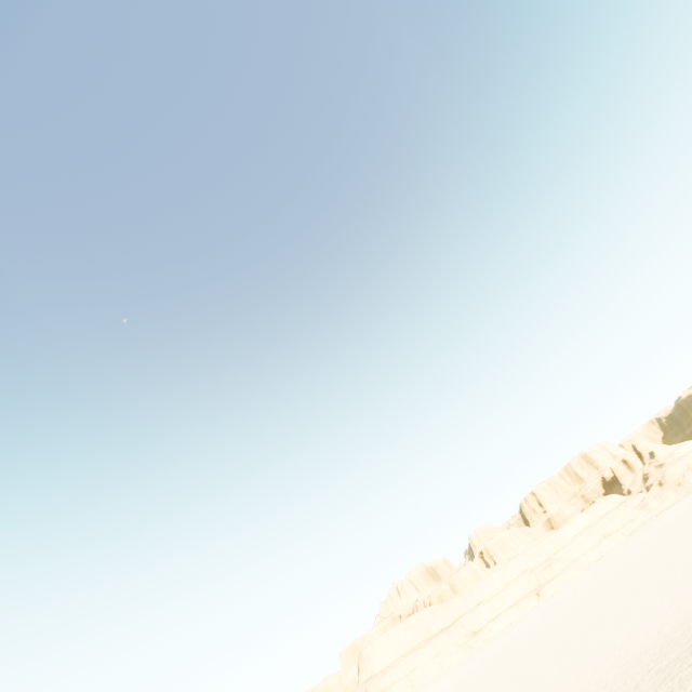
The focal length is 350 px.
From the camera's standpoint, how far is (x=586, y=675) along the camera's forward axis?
17.8 meters

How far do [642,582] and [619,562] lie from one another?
26.7m

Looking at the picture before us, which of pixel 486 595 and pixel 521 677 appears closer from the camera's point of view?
pixel 521 677

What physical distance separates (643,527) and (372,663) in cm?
5599

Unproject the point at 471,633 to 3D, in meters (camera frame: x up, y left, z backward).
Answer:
(-53.10, -23.30, -64.00)

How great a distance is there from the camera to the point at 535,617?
51938 millimetres

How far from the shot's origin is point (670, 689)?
11.7 m

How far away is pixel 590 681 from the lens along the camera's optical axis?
1669cm

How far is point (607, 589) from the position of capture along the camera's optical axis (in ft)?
117

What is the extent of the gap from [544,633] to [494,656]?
12005 millimetres

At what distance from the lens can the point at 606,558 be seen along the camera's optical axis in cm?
6044

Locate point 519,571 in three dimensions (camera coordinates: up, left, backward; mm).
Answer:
(-47646, -36677, -73125)

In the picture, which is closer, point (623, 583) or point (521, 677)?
point (521, 677)

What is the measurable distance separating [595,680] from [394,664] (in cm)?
6022

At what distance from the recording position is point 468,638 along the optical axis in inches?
2470

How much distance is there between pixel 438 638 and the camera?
6306 centimetres

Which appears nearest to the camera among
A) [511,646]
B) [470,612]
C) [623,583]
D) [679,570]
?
[679,570]

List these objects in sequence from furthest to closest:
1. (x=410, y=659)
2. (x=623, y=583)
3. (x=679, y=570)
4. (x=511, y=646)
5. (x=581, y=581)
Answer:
(x=410, y=659) → (x=581, y=581) → (x=511, y=646) → (x=623, y=583) → (x=679, y=570)

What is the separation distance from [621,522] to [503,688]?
220ft

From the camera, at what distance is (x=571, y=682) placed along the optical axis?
59.9 ft

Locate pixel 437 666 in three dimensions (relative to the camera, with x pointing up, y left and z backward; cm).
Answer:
(-5446, -1552, -5878)

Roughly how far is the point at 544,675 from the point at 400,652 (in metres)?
54.9

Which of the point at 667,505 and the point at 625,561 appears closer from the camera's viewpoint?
the point at 625,561
